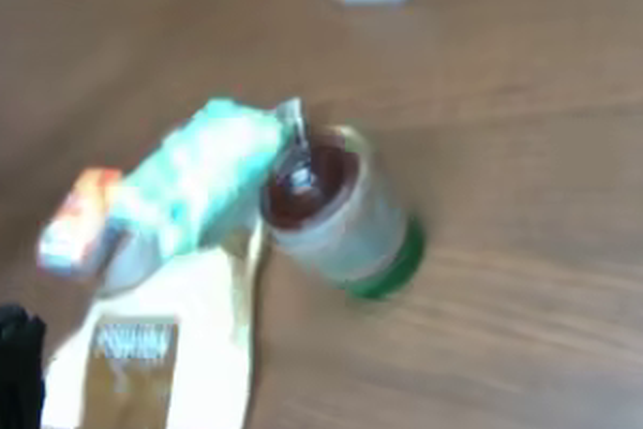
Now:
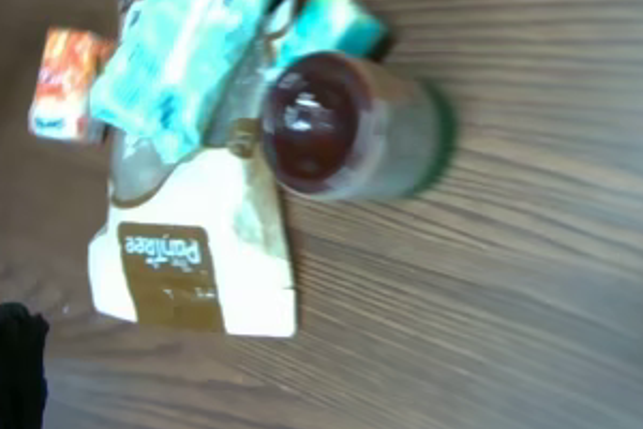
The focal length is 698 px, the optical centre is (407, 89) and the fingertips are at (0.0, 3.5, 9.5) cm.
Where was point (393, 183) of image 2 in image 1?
[365, 249]
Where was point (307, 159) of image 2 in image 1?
[295, 204]
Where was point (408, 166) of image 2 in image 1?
[380, 238]
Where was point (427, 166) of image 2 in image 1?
[397, 258]
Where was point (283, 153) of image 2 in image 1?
[276, 202]
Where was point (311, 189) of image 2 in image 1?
[293, 227]
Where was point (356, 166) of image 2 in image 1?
[335, 207]
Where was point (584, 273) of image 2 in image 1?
[550, 361]
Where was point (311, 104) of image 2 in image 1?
[304, 174]
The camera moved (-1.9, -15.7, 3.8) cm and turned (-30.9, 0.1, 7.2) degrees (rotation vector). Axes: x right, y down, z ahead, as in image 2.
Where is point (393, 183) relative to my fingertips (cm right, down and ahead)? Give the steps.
Match in image 1: (365, 249)
Lens distortion: small
With the camera's turn undone = (365, 249) rotated by (30.9, -0.1, -7.2) degrees = (359, -132)
Parallax in y = -132 - 183 = -315 px
Pixels from centre = -132 - 89 = -221 px
Depth = (focal length × move down - pixels from centre × move ahead) / parallax = (698 × (-15.7) - (-221) × 3.8) / (-315) = (-10958.6 - (-839.8)) / (-315) = -10118.8 / (-315) = 32.1 cm
Right of the camera = (x - centre x) × depth / focal length = (393 - 407) × 32.1 / 698 = -0.6 cm
Down from the camera = (y - centre y) × depth / focal length = (183 - 89) × 32.1 / 698 = 4.3 cm
From the fingertips = (right, down, depth) - fingertips = (-0.6, 4.3, 32.1) - (0.0, 3.5, 9.5) = (-0.6, 0.8, 22.6) cm
Between the fingers? no
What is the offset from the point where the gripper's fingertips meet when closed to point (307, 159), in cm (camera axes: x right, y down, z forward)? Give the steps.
Match in image 1: (295, 204)
Lens distortion: small
With the camera's turn undone = (295, 204) rotated by (30.9, -0.1, -7.2) degrees = (279, -171)
Parallax in y = -171 - 159 = -330 px
Pixels from centre = -171 - 89 = -260 px
Depth = (focal length × move down - pixels from centre × move ahead) / parallax = (698 × (-15.7) - (-260) × 3.8) / (-330) = (-10958.6 - (-988)) / (-330) = -9970.6 / (-330) = 30.2 cm
Right of the camera = (x - centre x) × depth / focal length = (307 - 407) × 30.2 / 698 = -4.3 cm
Down from the camera = (y - centre y) × depth / focal length = (159 - 89) × 30.2 / 698 = 3.0 cm
From the fingertips = (right, down, depth) - fingertips = (-4.3, 3.0, 30.2) - (0.0, 3.5, 9.5) = (-4.3, -0.5, 20.7) cm
Between the fingers? no
